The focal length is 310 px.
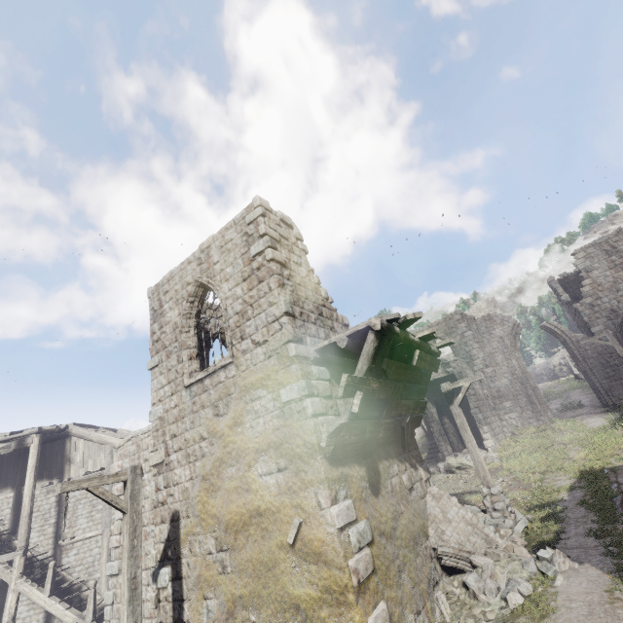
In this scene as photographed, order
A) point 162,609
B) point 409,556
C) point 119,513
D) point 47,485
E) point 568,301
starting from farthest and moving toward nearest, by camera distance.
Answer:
point 568,301 > point 47,485 > point 119,513 > point 162,609 > point 409,556

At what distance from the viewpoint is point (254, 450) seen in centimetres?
721

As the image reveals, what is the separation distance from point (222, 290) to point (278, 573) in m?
6.93

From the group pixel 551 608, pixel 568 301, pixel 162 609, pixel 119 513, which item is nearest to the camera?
pixel 551 608

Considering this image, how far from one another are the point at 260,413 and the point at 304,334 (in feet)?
7.13

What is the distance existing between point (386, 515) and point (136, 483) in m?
5.74

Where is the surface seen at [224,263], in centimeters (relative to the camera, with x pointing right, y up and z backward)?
(-269, 149, -962)

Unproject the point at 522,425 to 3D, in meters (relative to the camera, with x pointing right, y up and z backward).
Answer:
(16.04, -8.70, -23.70)

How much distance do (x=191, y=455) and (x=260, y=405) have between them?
281 centimetres

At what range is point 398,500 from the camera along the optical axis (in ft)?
26.0

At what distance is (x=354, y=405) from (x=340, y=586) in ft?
10.0

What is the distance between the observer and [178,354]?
989cm

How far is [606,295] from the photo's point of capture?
73.4ft

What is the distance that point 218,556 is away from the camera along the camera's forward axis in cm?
712

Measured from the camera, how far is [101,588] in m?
15.1

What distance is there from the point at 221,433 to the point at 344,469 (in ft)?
10.7

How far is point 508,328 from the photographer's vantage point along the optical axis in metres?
25.8

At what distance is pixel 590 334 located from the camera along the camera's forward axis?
79.2 feet

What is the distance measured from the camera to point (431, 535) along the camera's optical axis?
838 cm

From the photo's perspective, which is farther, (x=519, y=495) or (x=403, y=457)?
(x=519, y=495)

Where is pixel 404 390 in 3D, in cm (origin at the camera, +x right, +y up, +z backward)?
(266, -227, -891)

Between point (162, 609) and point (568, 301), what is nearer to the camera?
point (162, 609)

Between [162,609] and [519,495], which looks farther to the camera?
[519,495]
